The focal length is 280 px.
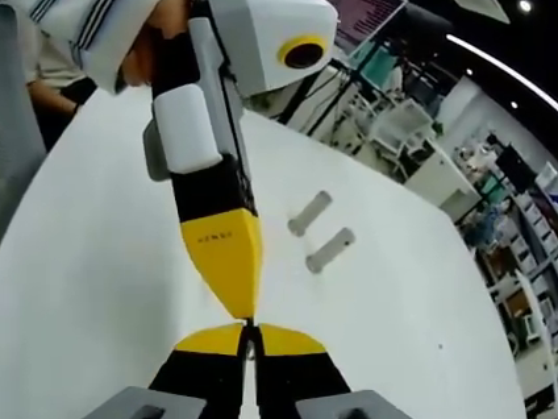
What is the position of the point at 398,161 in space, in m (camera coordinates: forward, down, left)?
(3.537, -0.637, -1.641)

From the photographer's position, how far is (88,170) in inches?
9.32

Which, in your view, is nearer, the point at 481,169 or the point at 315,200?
the point at 315,200

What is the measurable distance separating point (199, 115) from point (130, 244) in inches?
6.87

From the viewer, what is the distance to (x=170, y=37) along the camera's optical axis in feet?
0.334

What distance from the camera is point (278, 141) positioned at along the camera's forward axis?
51.5 cm

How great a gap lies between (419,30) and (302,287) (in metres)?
2.024

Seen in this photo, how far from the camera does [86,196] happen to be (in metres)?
0.218

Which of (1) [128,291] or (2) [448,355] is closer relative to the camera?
(1) [128,291]

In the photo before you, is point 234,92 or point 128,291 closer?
point 234,92

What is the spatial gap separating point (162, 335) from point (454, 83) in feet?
21.392

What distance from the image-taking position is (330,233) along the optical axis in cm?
40.7

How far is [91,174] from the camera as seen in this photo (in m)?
0.236

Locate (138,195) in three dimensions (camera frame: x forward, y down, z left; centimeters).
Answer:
(25.7, -1.4, 14.1)

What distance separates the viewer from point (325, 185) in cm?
50.5

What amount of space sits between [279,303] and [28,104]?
0.327m

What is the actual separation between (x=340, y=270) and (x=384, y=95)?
1.708 m

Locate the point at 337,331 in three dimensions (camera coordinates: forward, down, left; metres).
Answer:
(0.289, 0.136, -0.069)

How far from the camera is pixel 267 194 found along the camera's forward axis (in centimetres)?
38.3

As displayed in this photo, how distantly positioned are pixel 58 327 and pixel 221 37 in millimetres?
211

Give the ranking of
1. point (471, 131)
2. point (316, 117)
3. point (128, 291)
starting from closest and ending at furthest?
point (128, 291) < point (316, 117) < point (471, 131)

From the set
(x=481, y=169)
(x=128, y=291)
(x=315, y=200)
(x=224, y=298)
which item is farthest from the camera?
(x=481, y=169)

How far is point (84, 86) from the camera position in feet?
1.828
